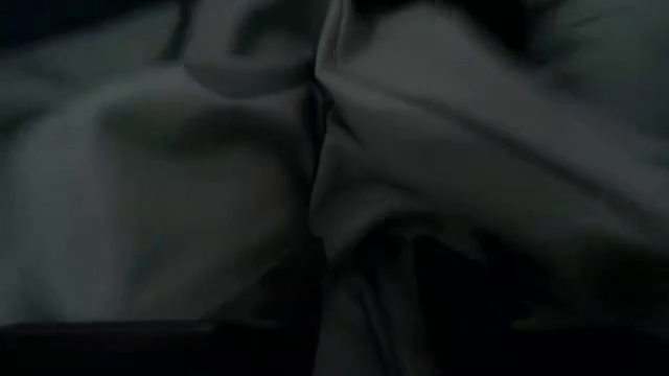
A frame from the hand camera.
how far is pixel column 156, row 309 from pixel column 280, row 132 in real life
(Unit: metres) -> 0.070
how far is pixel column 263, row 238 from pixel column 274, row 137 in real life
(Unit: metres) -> 0.036
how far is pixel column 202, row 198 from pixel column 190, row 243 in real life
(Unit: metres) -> 0.015
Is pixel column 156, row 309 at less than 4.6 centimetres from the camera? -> No.
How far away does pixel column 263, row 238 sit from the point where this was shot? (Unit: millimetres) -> 111
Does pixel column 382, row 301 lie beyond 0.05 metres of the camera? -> Yes.
